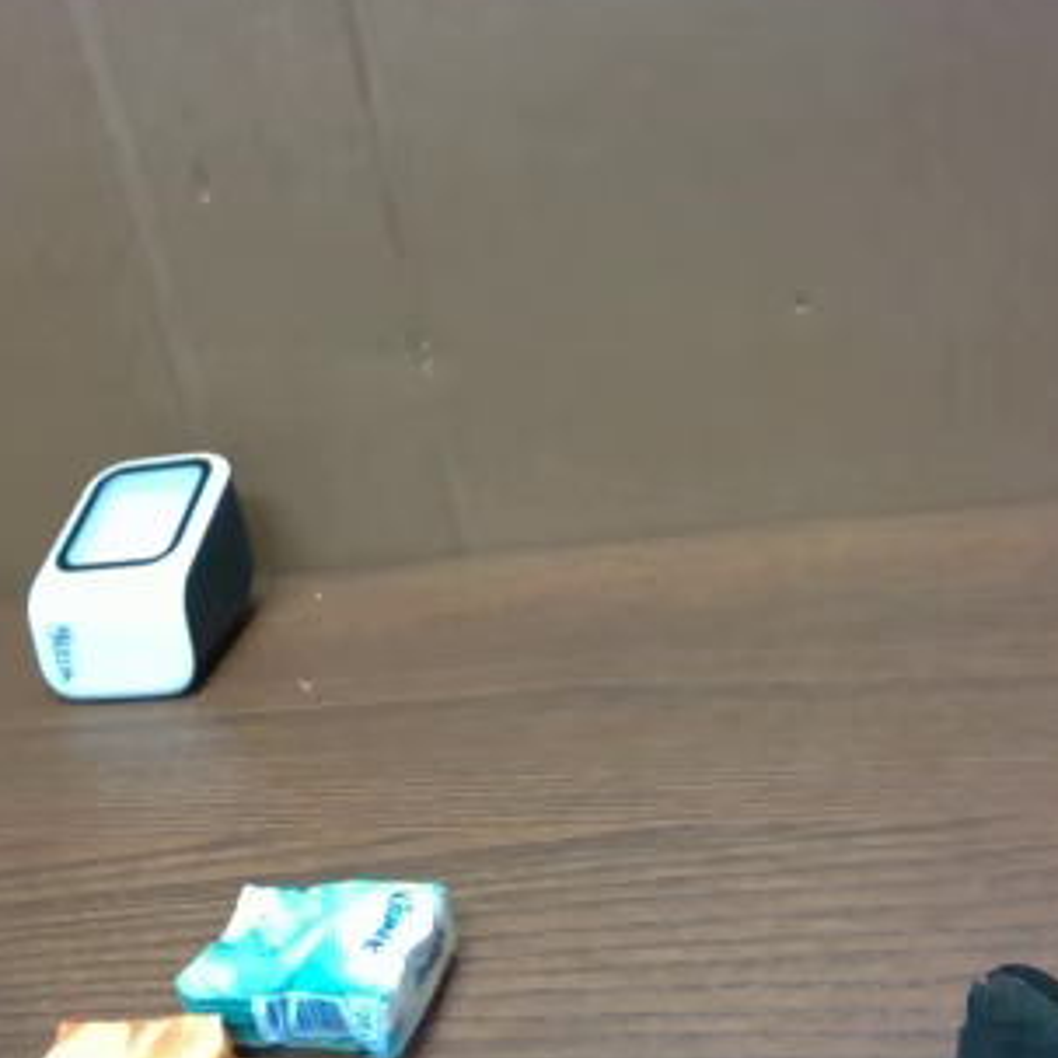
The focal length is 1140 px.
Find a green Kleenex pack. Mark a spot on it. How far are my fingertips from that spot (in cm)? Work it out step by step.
Where the fingertips would meet: at (420, 1019), depth ≈ 9.5 cm
Green Kleenex pack: at (319, 972), depth ≈ 32.6 cm
Ahead = object depth - fingertip depth = 32.6 - 9.5 = 23.1 cm
Right of the fingertips ≈ -3.0 cm
Down from the fingertips ≈ 7.1 cm
Total distance = √(ahead² + right² + down²) = √(23.1² + (-3.0)² + 7.1²) = 24.4 cm
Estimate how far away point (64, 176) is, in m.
0.623
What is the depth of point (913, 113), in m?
0.515
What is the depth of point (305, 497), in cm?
67.9
